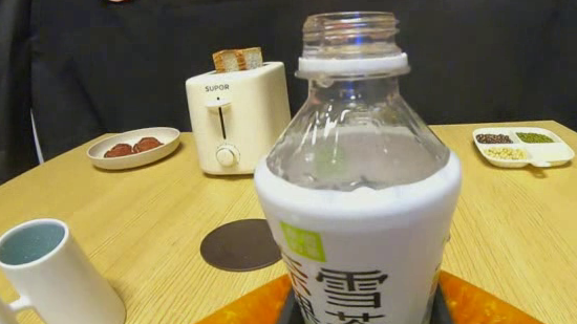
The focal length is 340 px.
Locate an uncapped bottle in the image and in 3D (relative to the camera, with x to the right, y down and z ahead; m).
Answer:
(359, 214), at (0.016, 0.014, 0.078)

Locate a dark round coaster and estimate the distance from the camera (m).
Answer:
[240,244], 0.322 m

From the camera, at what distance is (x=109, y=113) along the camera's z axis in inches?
33.43

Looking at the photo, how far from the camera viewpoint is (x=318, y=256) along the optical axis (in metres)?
0.090

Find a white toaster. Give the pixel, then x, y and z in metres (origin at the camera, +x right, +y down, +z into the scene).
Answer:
(236, 117), at (-0.071, -0.066, 0.458)

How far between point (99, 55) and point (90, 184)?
0.515 meters

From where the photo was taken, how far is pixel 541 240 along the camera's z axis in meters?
0.249

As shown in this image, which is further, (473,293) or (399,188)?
(473,293)

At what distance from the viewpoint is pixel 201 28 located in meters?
0.683

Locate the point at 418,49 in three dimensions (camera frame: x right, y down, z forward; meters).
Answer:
(0.240, -0.245, 0.588)

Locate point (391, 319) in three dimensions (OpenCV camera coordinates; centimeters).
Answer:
(3.1, 6.1, 10.0)

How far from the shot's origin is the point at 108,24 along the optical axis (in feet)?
2.445

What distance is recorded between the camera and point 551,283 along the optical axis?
0.649 ft

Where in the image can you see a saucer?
(133, 147)

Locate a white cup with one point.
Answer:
[56,281]

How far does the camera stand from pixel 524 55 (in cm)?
53.3

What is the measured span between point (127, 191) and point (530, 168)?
554mm

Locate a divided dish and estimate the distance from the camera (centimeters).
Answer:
[524,145], 42.2 centimeters

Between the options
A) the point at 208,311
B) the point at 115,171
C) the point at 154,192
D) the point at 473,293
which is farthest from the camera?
the point at 115,171

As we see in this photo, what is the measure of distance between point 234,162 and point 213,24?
1.301 feet

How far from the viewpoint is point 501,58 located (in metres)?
0.550

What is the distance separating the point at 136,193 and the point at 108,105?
53.8 centimetres

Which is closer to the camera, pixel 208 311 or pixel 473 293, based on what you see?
pixel 473 293
